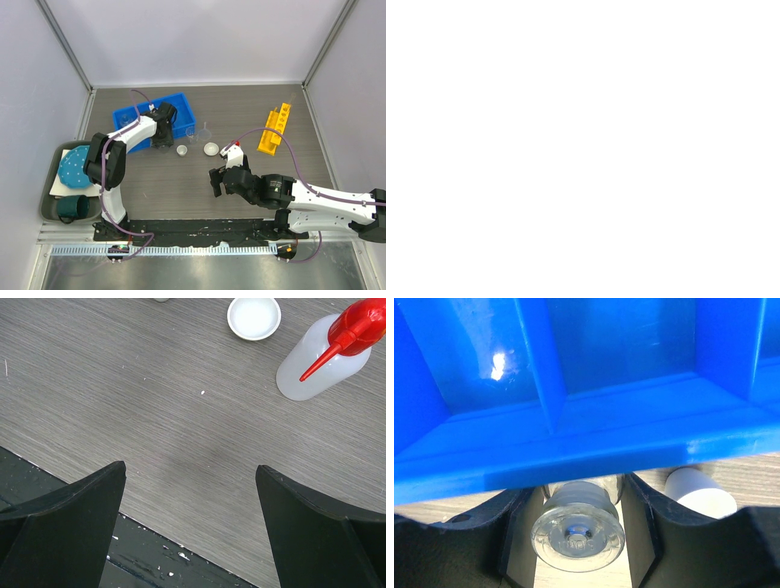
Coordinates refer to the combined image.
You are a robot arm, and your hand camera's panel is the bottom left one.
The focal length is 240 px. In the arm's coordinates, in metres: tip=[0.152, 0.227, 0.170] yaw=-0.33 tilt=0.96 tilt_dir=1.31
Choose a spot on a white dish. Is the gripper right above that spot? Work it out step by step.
White dish: at (253, 317)
Going straight down, the gripper lands at: (203, 467)
Gap right in the image ≈ 0.065 m
Gap up in the image ≈ 0.192 m
Image right, in the arm's axes = (cos(yaw), sin(yaw)) = (cos(-0.33), sin(-0.33)) = (0.946, -0.324)
Image up, in the arm's axes = (-sin(yaw), cos(yaw)) = (0.324, 0.946)
Move = gap right × image right + gap up × image up = 0.065 × (0.946, -0.324) + 0.192 × (0.324, 0.946) = (0.124, 0.161) m
Target = tip + move = (0.152, 0.227) + (0.124, 0.161) = (0.276, 0.388) m
Length of the move = √(0.124² + 0.161²) = 0.203 m
Lined up (within 0.02 m)? 0.203 ≥ 0.02, so no
